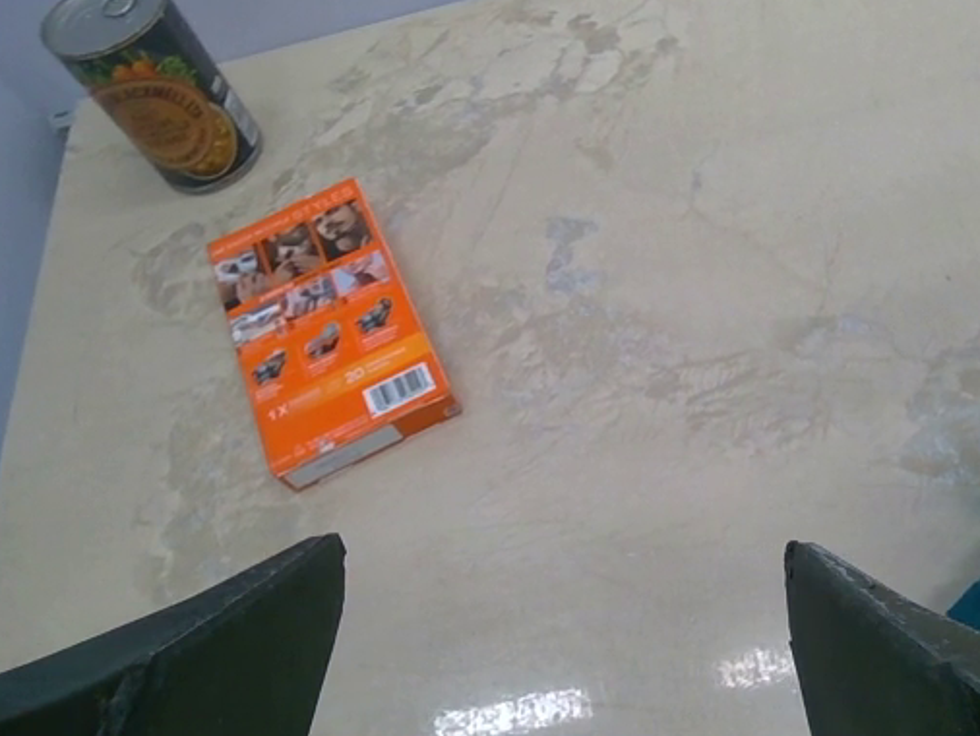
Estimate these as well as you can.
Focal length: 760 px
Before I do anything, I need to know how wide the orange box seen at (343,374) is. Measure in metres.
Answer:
That'd be about 0.097 m.
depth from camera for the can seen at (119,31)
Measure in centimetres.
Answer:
It's about 42.0 cm away.
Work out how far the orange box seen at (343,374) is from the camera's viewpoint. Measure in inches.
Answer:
I'd estimate 15.6 in.
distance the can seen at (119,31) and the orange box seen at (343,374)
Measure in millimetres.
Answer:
Close to 239 mm.
